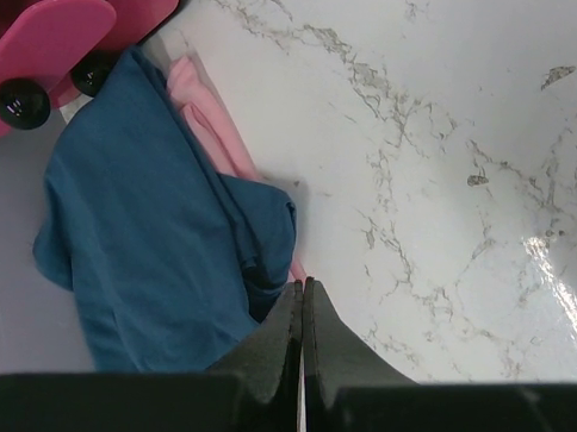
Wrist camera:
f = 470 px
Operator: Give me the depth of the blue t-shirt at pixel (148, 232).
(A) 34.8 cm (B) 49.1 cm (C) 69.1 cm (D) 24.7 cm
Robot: A
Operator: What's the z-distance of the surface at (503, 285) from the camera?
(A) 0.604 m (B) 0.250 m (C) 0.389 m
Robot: B
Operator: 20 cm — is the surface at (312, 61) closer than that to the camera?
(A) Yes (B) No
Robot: B
